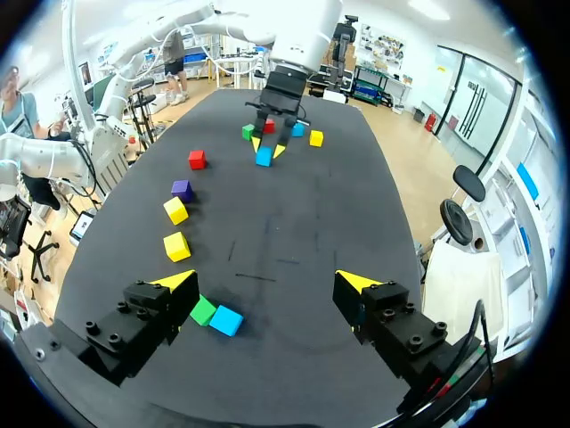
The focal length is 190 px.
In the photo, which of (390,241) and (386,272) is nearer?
(386,272)

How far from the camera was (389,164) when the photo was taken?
69.69 inches

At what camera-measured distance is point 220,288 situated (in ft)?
0.795

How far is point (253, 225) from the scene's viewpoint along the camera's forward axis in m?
0.312

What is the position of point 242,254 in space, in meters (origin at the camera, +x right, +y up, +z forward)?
(-0.046, -0.072, 0.278)

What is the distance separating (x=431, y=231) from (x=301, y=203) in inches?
66.74

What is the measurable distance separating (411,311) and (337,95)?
2.659 meters

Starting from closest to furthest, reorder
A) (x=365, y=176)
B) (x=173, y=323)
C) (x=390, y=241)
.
1. (x=173, y=323)
2. (x=390, y=241)
3. (x=365, y=176)

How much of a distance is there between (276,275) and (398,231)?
0.863 ft

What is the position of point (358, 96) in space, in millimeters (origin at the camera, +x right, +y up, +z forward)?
(1750, 2262, 3074)

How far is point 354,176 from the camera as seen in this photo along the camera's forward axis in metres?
0.411

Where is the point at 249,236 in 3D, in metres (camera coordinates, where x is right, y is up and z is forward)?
(-0.037, -0.047, 0.299)

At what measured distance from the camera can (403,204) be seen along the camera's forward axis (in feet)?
4.673

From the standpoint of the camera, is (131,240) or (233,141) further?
(233,141)

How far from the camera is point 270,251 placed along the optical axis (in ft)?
0.933

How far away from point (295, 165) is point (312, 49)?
254mm

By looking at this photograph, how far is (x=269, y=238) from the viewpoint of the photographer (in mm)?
299

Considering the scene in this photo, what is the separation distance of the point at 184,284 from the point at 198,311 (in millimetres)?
143

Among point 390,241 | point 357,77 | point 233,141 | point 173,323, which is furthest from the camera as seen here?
point 357,77

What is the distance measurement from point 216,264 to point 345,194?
0.279m

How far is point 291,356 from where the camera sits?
7.42 inches

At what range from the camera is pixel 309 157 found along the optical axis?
438 millimetres

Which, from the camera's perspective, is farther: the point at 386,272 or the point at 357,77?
the point at 357,77
